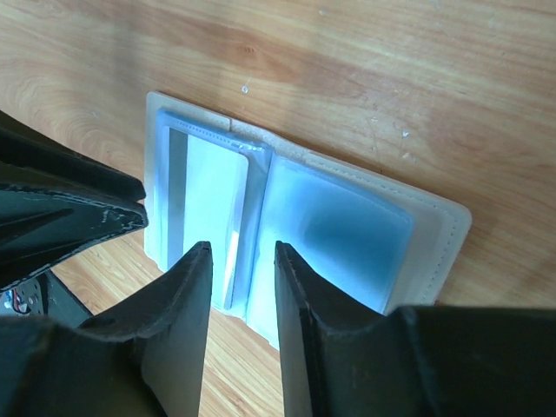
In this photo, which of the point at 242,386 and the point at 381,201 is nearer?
the point at 381,201

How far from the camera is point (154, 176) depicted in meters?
0.209

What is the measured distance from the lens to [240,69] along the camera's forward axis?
15.6cm

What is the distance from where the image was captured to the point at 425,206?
0.426 feet

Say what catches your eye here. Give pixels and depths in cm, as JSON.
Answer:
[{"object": "spread card holder", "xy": [364, 228], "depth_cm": 14.3}]

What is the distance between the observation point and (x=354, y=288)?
0.501 ft

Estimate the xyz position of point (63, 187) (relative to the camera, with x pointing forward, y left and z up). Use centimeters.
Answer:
(14.8, 9.0, 0.9)

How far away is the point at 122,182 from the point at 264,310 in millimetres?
96

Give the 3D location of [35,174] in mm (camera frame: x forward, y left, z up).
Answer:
(142, 99, 14)

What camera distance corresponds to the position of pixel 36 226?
0.150 m

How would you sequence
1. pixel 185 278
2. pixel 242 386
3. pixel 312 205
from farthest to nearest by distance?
pixel 242 386
pixel 312 205
pixel 185 278

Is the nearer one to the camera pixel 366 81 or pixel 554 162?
pixel 554 162

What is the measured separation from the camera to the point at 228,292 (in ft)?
0.634

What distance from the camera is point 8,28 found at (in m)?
0.263

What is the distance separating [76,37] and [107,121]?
0.054 m

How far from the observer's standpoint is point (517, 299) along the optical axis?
12.4cm

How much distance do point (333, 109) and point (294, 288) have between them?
0.073 metres

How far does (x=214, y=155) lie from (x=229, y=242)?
43mm
